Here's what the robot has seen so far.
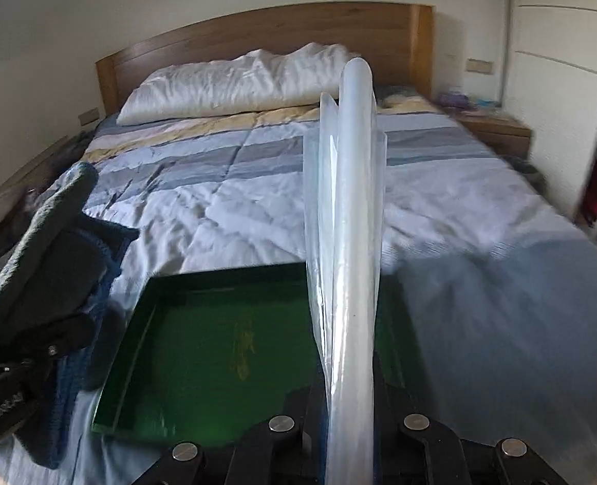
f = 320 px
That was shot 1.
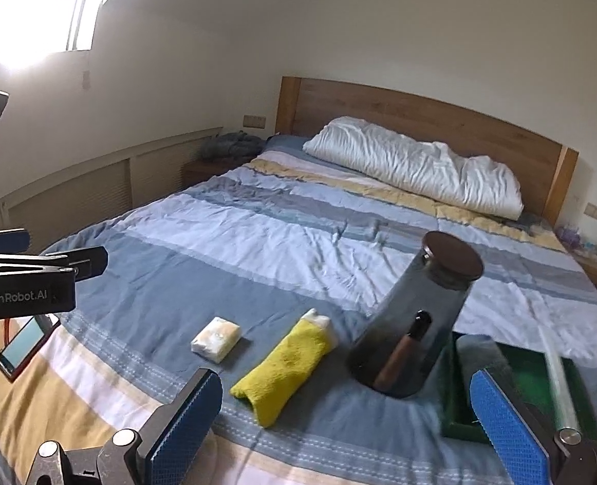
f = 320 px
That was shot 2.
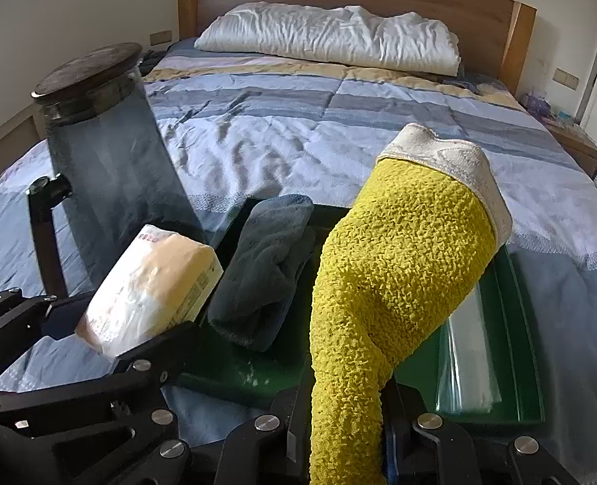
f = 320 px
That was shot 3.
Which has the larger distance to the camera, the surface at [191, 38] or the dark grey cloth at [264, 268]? The surface at [191, 38].
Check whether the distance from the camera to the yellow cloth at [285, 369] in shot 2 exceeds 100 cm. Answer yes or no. No.
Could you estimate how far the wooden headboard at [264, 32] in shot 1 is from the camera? 135.4 cm.
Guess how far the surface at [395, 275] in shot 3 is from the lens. 10.1 cm.
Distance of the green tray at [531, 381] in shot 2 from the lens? 43.9 cm.
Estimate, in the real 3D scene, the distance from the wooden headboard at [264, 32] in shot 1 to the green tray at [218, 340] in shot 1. 155.0 cm.
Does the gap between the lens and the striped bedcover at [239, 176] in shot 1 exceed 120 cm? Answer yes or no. No.
